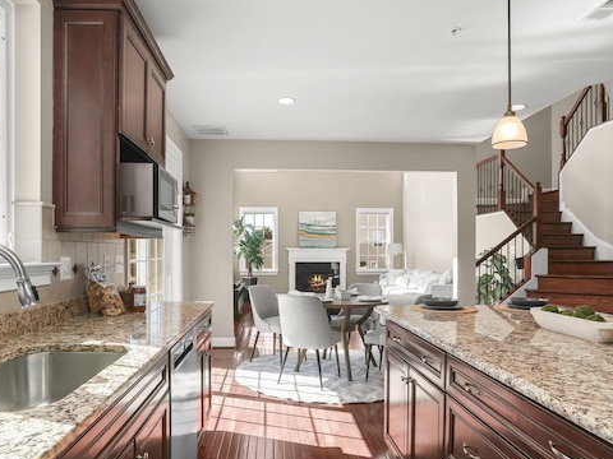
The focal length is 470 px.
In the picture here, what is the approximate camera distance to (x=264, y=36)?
3.13 metres

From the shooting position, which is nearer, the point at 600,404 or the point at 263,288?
the point at 600,404

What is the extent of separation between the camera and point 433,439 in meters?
2.03

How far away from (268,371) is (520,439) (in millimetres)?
3522

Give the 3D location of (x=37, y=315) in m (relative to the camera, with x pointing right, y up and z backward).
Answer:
(-1.17, -0.37, -1.98)

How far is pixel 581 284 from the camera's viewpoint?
18.4ft

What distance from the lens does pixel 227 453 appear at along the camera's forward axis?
2.84 meters

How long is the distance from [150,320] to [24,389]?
2.65 feet

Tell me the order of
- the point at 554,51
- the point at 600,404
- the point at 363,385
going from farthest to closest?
the point at 363,385, the point at 554,51, the point at 600,404

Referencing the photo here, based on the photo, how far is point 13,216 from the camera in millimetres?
1975

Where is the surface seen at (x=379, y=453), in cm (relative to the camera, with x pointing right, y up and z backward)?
(45, -138, -289)

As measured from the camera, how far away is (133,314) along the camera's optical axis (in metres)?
2.55

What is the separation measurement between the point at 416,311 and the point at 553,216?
5464 mm

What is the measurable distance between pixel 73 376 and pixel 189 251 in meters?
4.20

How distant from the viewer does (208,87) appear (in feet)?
13.4

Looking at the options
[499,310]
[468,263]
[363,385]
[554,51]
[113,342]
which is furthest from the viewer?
[468,263]

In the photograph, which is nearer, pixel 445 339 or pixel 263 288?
pixel 445 339

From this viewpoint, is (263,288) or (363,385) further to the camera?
(263,288)

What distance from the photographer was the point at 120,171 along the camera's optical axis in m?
2.27

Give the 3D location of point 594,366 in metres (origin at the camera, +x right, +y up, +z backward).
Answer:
(0.88, -0.42, -1.47)

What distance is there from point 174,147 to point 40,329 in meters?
3.31

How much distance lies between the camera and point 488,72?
387 centimetres

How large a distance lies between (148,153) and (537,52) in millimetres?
2849
